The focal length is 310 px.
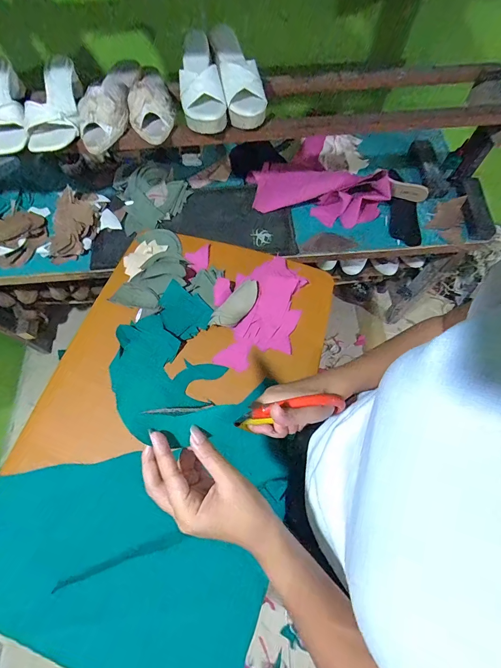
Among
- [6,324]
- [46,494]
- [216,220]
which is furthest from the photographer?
[6,324]

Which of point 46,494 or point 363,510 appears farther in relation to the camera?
point 46,494

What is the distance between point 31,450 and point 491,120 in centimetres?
115.5

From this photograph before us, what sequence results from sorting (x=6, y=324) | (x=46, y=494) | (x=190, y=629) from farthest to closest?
(x=6, y=324) > (x=46, y=494) > (x=190, y=629)

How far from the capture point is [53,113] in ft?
2.083

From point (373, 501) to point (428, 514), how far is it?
0.122 feet

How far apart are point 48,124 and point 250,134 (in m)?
0.404

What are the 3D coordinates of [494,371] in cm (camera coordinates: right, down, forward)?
(15.3, 2.3, 19.8)

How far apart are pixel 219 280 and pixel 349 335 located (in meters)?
0.978

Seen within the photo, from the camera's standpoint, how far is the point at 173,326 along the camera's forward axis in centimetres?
63.2

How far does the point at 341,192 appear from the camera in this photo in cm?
85.4

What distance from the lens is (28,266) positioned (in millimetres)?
848

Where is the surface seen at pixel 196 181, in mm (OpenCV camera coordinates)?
(-167, -473, 976)

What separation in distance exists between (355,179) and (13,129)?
778mm

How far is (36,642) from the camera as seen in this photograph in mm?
448

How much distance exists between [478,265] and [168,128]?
1.458m

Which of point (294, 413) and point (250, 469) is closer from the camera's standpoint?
point (294, 413)

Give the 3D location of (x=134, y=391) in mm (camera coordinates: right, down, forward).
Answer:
(-214, 107, 581)

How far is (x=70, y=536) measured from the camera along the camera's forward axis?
0.505 meters

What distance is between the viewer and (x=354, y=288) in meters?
1.503

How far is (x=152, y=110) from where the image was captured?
0.631 meters

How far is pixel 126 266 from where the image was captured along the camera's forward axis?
0.713m

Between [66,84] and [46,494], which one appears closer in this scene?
[46,494]
